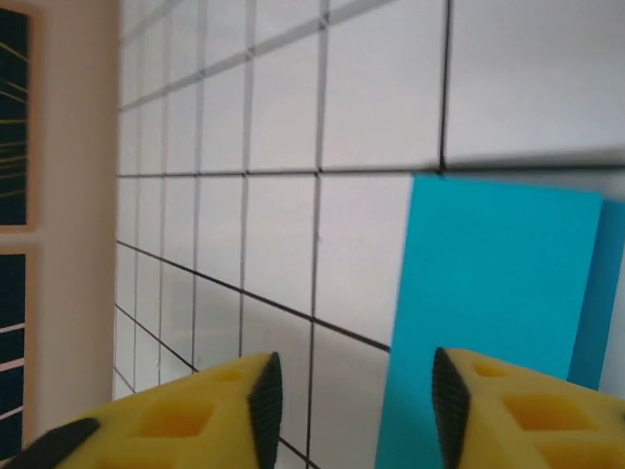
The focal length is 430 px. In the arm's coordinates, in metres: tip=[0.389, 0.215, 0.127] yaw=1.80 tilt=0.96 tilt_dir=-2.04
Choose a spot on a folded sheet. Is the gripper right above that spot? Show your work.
Folded sheet: pixel (491, 309)
Where the gripper would land: (563, 317)
Gap right in the image ≈ -0.031 m
Gap up in the image ≈ 0.000 m
Image right, in the arm's axes = (cos(yaw), sin(yaw)) = (cos(1.80), sin(1.80)) = (-0.227, 0.974)
Image up, in the arm's axes = (-sin(yaw), cos(yaw)) = (-0.974, -0.227)
Move = gap right · image right + gap up · image up = -0.031 · (-0.227, 0.974) + 0.000 · (-0.974, -0.227) = (0.007, -0.030) m
New position = tip + move = (0.389, 0.215) + (0.007, -0.030) = (0.396, 0.185) m
Distance to move = √(0.007² + (-0.030)²) = 0.031 m
Lined up (within 0.02 m)? 0.031 ≥ 0.02, so no
